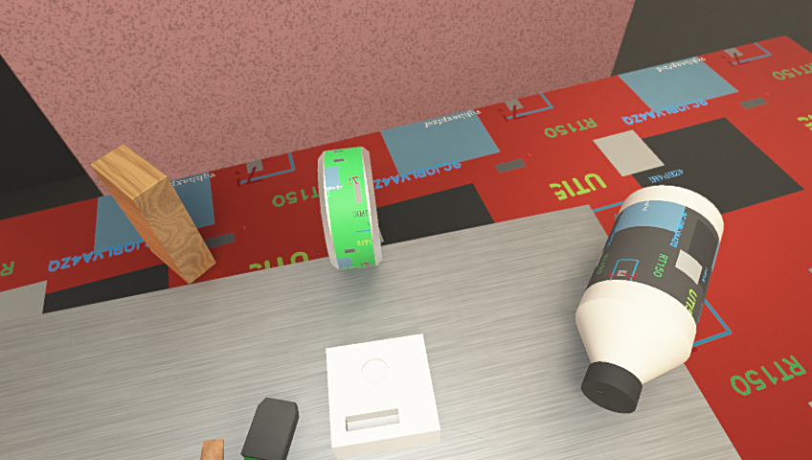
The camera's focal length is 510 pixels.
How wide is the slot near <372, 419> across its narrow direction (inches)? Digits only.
0.3
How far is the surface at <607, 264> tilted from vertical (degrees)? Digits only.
33
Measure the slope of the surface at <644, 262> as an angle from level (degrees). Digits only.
16
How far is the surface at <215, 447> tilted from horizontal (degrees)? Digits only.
23
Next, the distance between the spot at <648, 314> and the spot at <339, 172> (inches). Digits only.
7.9
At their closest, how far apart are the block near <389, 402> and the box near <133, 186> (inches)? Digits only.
5.0
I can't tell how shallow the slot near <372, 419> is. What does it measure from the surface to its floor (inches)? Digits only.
0.4
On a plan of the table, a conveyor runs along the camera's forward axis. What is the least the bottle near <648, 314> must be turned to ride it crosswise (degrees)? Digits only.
60
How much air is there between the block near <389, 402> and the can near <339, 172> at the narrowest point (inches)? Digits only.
2.1
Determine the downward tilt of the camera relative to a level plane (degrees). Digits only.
52
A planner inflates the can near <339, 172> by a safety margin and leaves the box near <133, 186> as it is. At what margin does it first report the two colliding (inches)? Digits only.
3.6
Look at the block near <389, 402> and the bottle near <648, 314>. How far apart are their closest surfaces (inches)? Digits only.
3.3
